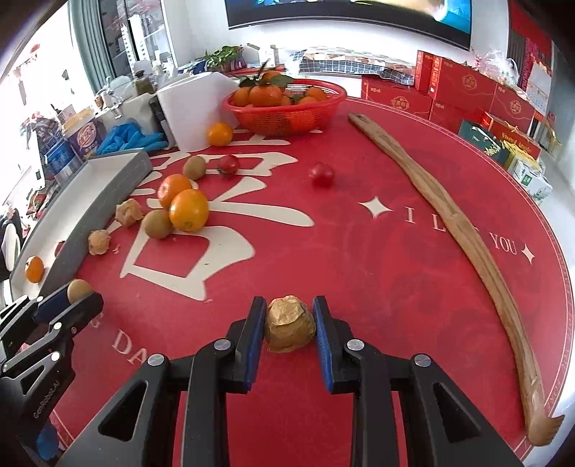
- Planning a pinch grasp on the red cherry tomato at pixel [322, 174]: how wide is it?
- about 0.022 meters
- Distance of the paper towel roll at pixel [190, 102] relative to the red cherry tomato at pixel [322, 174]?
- about 0.191 meters
